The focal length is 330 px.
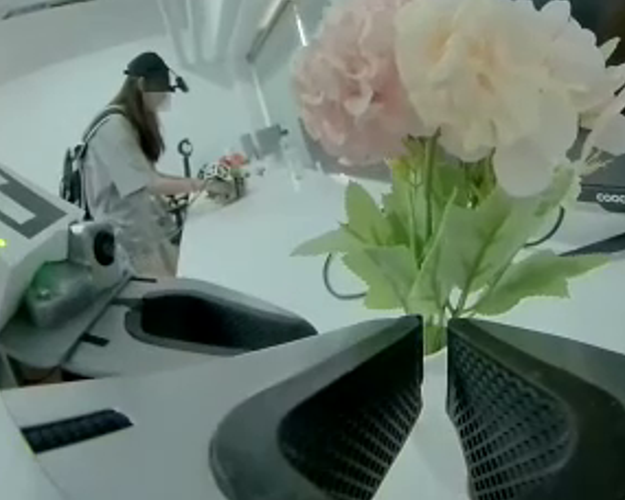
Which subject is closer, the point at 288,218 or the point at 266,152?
the point at 288,218

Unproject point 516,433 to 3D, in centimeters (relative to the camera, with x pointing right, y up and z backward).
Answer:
(4.4, -4.7, -6.9)

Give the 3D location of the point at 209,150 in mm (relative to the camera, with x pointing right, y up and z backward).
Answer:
(-1127, 997, -3546)

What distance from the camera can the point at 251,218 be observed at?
3.604 feet

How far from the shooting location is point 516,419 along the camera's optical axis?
6.8cm

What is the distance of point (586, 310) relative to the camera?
0.25 meters

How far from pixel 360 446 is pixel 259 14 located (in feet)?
8.58

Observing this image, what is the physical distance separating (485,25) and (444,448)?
0.901ft

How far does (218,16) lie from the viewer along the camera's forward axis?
221.7 cm

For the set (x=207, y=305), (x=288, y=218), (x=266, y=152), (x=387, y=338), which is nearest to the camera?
(x=387, y=338)

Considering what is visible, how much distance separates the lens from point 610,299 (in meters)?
0.24

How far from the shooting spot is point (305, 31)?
161.5 cm

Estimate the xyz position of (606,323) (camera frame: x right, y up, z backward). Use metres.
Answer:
(0.248, -0.085, -0.227)

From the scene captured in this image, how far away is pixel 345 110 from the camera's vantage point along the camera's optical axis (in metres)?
0.09

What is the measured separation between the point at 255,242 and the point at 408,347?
777 mm

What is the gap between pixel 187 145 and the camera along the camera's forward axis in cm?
342.7

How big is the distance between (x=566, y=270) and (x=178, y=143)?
12.630 ft

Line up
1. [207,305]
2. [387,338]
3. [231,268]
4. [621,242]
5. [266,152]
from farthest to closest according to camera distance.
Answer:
[266,152] > [231,268] > [621,242] > [207,305] > [387,338]

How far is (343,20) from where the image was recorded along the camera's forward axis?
7.8 centimetres

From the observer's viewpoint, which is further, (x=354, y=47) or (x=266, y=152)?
(x=266, y=152)

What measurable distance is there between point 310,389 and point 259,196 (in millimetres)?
1349

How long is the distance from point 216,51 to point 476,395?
375.7 centimetres

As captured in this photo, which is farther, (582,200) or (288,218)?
(288,218)
